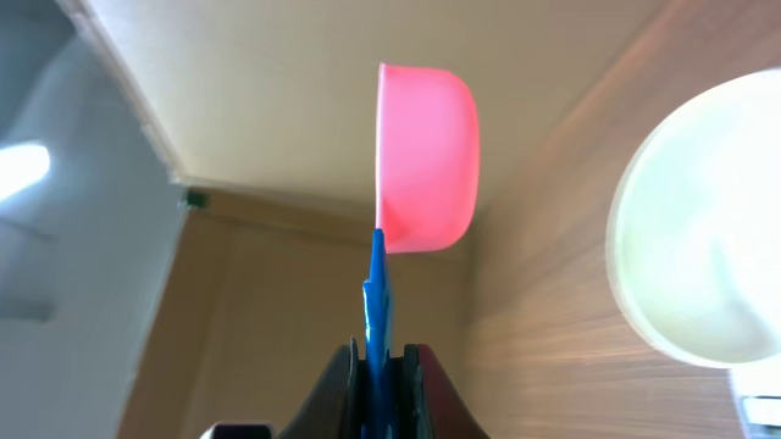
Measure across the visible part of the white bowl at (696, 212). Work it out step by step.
Physical size: about 16.5 cm
Opposite edges: (693, 99), (693, 362)
Apparent size = 362 - 99 = 263 px
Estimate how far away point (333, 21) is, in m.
0.536
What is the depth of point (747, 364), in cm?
19.5
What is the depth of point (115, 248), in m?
2.118
